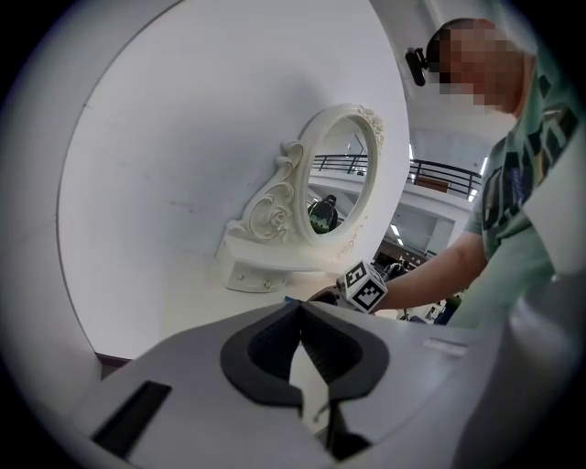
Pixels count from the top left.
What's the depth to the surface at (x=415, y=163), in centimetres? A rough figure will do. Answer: I'd estimate 265 cm.
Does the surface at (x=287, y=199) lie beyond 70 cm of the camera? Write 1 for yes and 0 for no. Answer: 0
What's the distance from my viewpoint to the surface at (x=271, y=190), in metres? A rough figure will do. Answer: The camera is 0.38 m from the surface at (x=271, y=190).
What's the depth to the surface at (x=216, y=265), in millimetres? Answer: Roughly 356 mm from the viewpoint.
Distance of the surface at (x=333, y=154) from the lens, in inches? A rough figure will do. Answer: Around 20 in.
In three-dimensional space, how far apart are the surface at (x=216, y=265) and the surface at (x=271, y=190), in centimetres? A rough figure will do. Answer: Somewhere around 27 cm.
